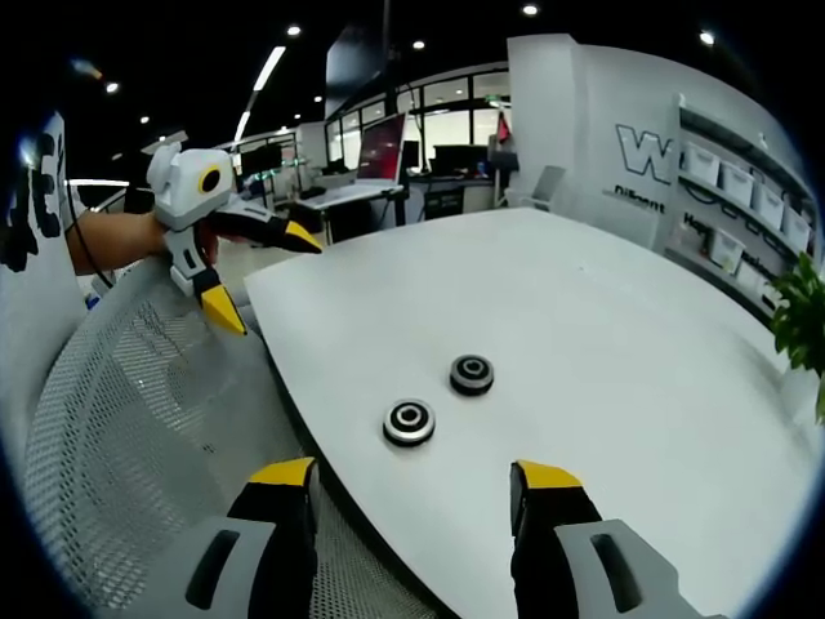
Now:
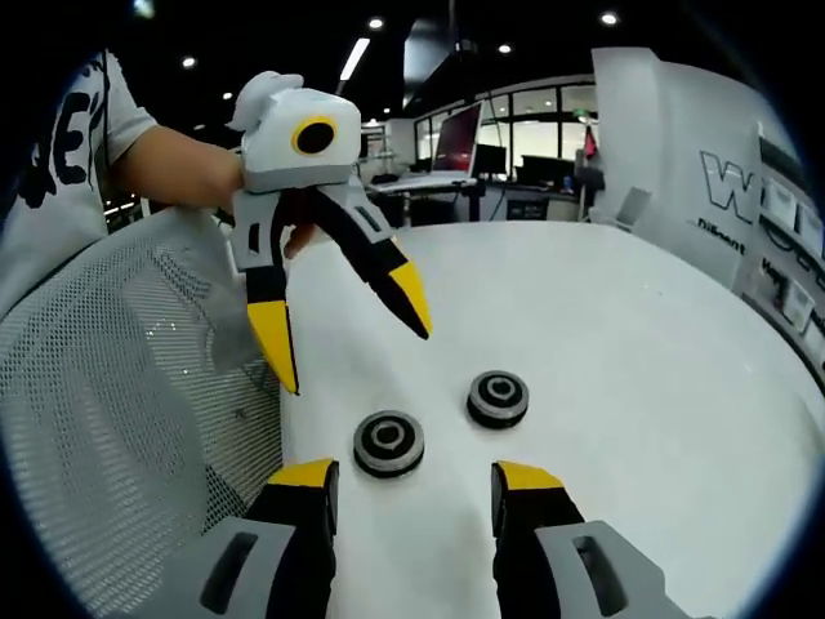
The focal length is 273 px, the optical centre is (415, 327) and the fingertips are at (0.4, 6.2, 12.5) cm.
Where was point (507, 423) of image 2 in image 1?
[481, 390]
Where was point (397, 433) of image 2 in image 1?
[415, 414]
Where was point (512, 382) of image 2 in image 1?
[480, 361]
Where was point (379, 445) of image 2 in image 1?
[405, 423]
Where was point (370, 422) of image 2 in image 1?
[395, 406]
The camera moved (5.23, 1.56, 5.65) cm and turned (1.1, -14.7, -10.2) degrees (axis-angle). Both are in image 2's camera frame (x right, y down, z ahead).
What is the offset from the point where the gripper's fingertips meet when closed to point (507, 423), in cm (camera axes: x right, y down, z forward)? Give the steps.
Match in image 1: (481, 390)
Lens distortion: too large to triangulate
Estimated depth ≈ 16.6 cm
Right of the camera ≈ 6.1 cm
Down from the camera ≈ 6.4 cm
From the fingertips = (right, down, depth) - fingertips = (6.1, 6.4, 16.6) - (0.4, 6.2, 12.5) = (5.7, 0.2, 4.1) cm
Between the fingers? no
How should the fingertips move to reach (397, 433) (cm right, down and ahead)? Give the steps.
Match in image 1: (415, 414)
Lens distortion: small
With the camera's turn undone = (415, 414) rotated by (-1.1, 14.7, 10.2) degrees = (470, 427)
Shift in x = 470 - 397 = 73 px
Pixels from centre = 470 - 415 = 55 px
Depth = (focal length × move right - pixels from centre × move ahead) / shift = (273 × 5.23 - 55 × 5.65) / 73 = (1427.79 - 310.75) / 73 = 1117.04 / 73 = 15.3 cm
Right of the camera ≈ -1.1 cm
Down from the camera ≈ 6.3 cm
From the fingertips = (right, down, depth) - fingertips = (-1.1, 6.3, 15.3) - (0.4, 6.2, 12.5) = (-1.5, 0.1, 2.8) cm
Between the fingers? no
